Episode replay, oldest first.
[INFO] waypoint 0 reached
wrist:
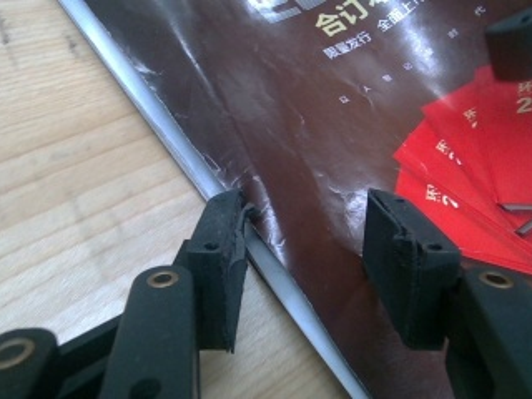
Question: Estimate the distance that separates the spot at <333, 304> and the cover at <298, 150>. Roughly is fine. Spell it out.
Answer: Fifty millimetres

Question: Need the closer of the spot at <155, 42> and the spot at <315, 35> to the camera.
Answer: The spot at <155, 42>

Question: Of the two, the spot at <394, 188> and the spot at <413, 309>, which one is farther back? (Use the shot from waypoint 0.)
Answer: The spot at <394, 188>

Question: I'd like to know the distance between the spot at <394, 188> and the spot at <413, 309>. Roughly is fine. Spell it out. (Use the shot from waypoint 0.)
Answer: Fifty-four millimetres

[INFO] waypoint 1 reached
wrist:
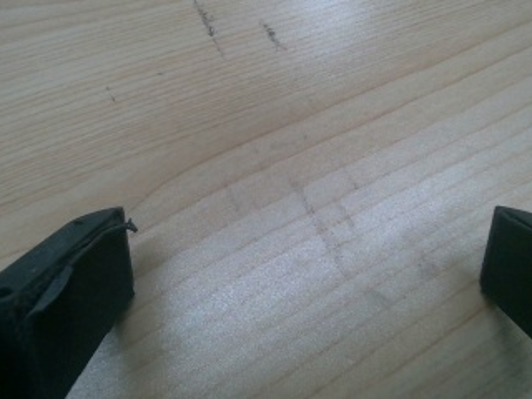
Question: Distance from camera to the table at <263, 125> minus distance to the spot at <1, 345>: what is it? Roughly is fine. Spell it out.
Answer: Sixty-five millimetres

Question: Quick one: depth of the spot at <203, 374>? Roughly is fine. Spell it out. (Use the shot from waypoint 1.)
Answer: Eighty-nine millimetres

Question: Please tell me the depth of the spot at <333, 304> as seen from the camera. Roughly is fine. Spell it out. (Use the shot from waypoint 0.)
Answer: Ninety-three millimetres

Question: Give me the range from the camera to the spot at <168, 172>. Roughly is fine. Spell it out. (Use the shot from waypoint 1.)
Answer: One hundred fourteen millimetres

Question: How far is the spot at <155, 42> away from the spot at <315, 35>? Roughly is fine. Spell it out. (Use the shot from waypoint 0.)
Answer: Sixty-nine millimetres

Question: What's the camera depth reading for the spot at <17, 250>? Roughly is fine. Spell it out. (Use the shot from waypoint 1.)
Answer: One hundred four millimetres

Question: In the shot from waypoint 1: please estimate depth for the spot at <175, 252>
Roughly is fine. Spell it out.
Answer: One hundred three millimetres

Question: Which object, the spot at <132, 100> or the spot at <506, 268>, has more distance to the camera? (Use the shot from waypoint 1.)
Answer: The spot at <132, 100>

